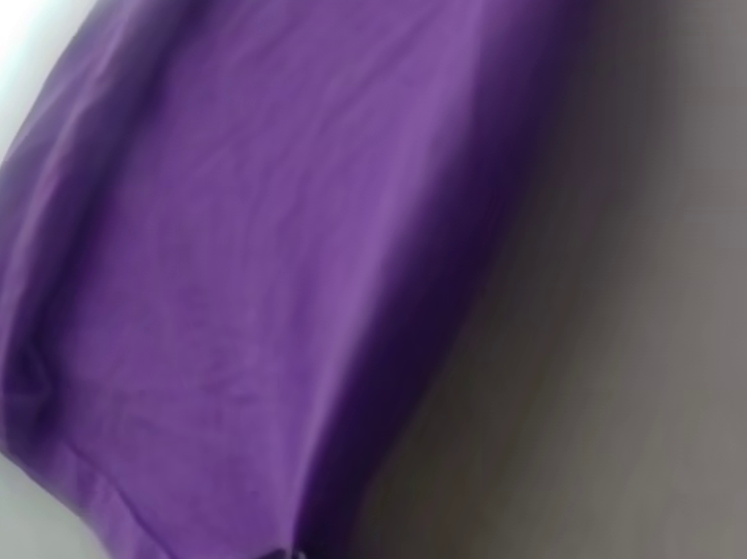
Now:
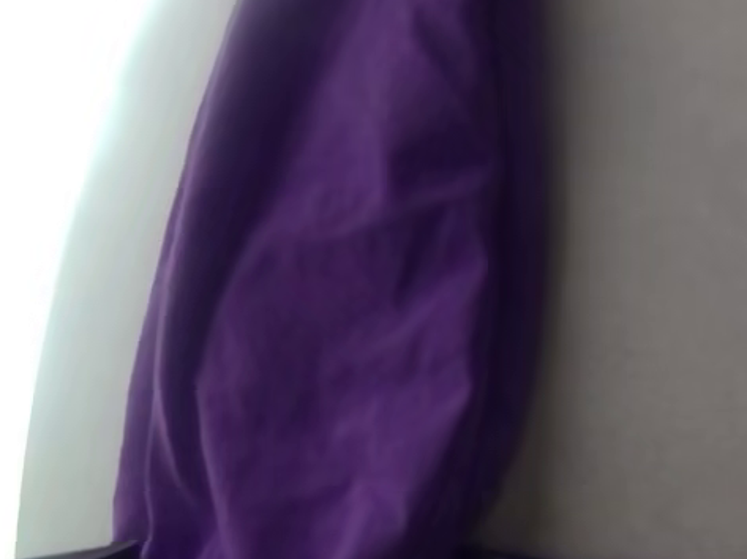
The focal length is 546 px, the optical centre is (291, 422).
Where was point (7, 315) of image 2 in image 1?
out of view
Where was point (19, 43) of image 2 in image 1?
out of view
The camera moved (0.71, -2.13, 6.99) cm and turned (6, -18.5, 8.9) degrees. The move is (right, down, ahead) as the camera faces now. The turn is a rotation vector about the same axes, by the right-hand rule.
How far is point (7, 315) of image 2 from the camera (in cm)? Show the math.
In image 1: out of view, so can't triangulate
Depth by eye ≈ 47.0 cm
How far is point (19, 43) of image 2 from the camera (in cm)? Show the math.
In image 1: out of view, so can't triangulate
Depth by eye ≈ 40.1 cm
